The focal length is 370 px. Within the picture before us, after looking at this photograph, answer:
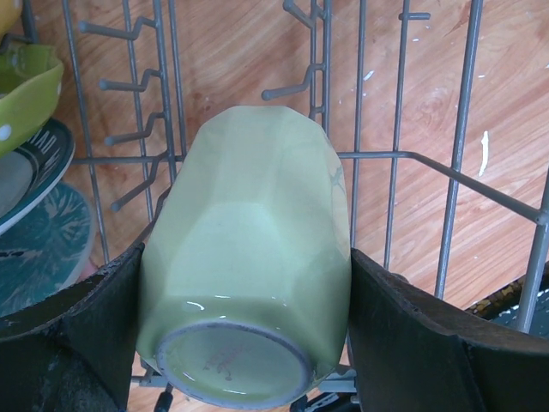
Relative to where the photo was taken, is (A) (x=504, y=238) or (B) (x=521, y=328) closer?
(B) (x=521, y=328)

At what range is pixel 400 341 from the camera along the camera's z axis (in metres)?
0.089

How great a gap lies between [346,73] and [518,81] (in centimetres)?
12.2

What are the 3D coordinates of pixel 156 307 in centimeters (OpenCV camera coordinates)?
(-3.3, 2.8, 10.1)

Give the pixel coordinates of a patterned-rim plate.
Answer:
(9, 206)

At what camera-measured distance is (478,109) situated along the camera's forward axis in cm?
27.9

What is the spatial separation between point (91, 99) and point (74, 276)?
16.0 cm

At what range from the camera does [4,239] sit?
217 mm

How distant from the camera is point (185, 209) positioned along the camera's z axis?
0.391 feet

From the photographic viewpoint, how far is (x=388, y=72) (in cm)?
27.1

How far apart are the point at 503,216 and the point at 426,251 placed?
64 mm

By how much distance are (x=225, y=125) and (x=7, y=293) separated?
0.467 feet

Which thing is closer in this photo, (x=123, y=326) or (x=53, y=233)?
(x=123, y=326)

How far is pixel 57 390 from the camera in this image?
0.068m

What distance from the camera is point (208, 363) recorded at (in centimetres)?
10.9

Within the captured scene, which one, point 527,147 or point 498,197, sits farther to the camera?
point 527,147

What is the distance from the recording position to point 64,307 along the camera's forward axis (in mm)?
82

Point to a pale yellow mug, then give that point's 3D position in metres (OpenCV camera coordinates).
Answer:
[250, 197], at (-0.008, -0.002, 0.113)

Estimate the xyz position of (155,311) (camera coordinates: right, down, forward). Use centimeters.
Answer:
(-3.3, 2.9, 10.1)
